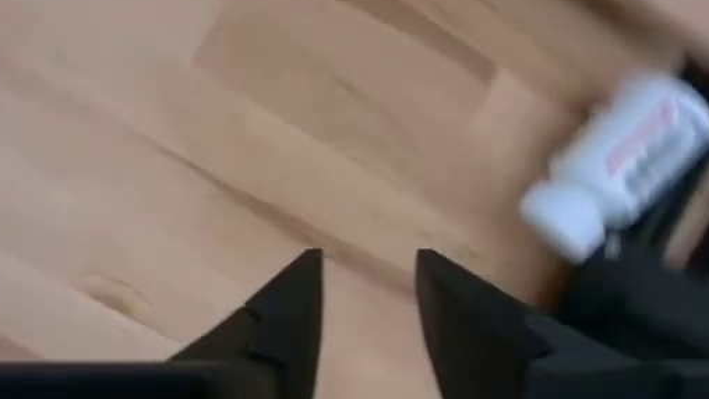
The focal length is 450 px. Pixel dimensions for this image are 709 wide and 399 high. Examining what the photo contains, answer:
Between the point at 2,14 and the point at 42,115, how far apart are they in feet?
0.181

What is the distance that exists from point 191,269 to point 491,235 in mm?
176

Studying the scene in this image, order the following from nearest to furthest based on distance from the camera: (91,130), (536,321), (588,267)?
(536,321), (91,130), (588,267)

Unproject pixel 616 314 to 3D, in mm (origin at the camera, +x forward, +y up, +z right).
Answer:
(262, -64, 146)

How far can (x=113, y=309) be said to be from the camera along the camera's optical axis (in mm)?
245

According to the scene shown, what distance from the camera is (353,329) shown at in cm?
26.8

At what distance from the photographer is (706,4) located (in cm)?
23.5

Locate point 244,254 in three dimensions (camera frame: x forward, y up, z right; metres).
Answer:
(0.254, -0.031, -0.062)

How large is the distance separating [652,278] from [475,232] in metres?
0.102

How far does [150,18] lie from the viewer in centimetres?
23.5

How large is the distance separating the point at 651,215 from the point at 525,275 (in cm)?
7.8

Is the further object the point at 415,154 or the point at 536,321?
the point at 415,154

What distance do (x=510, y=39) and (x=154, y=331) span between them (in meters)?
0.264

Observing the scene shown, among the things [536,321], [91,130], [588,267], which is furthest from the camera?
[588,267]

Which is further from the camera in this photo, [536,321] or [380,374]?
[380,374]

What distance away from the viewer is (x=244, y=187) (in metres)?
0.250

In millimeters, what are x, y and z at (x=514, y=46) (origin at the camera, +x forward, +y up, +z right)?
(268, 90, 94)

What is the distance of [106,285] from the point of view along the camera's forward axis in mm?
243

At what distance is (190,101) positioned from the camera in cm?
24.2

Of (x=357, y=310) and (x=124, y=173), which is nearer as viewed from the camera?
(x=124, y=173)

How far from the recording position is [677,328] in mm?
269

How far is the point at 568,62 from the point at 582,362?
10.17 inches

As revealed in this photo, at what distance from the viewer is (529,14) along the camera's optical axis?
0.879ft
